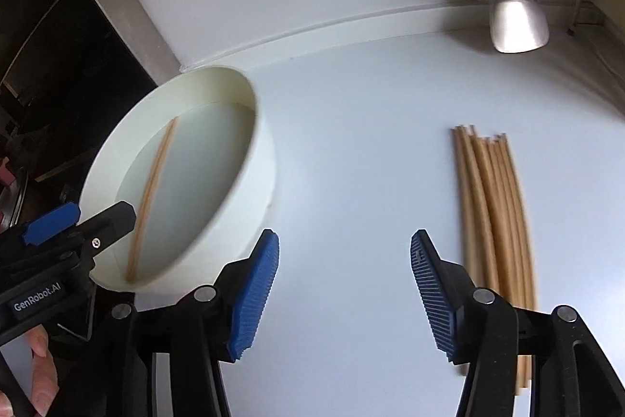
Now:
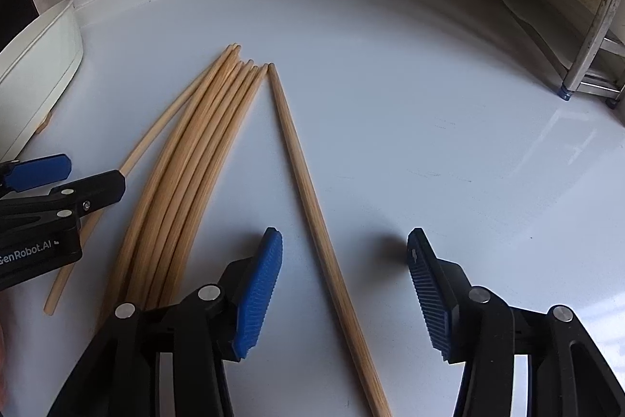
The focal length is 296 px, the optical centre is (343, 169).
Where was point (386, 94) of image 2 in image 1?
[570, 154]
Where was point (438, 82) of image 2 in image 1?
[588, 139]
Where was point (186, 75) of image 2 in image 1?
[436, 151]
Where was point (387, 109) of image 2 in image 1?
[574, 165]
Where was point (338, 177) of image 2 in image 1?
[570, 212]
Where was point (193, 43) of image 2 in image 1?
[413, 117]
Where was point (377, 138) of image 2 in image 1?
[577, 185]
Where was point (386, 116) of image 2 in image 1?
[576, 170]
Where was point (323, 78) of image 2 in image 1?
[535, 147]
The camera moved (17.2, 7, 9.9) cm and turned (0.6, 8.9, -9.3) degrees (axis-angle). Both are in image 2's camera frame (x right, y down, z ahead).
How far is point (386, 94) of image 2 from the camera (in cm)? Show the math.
Same point in image 1: (570, 154)
Lens distortion: too large to triangulate
Depth ~ 18.0 cm
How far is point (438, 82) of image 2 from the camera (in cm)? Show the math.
Same point in image 1: (588, 139)
Lens distortion: too large to triangulate
Depth ~ 18.8 cm
